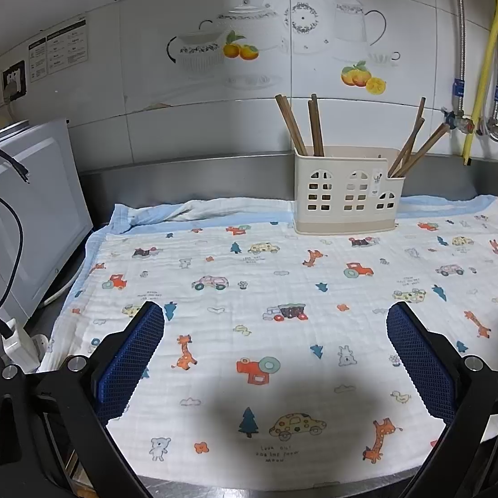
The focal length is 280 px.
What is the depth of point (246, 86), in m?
0.474
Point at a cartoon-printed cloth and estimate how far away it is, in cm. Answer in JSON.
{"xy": [275, 380], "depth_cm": 25.3}
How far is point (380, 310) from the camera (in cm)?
33.0
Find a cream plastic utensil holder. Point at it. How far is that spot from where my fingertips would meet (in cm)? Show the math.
Where the fingertips would meet: at (274, 298), depth ≈ 13.1 cm
Cream plastic utensil holder: at (345, 193), depth ≈ 44.6 cm
Ahead = object depth − fingertip depth = 44.6 − 13.1 = 31.5 cm
Right of the fingertips ≈ 11.6 cm
Down from the fingertips ≈ -8.8 cm
Distance = √(ahead² + right² + down²) = √(31.5² + 11.6² + (-8.8)²) = 34.7 cm
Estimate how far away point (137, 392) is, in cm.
22.6
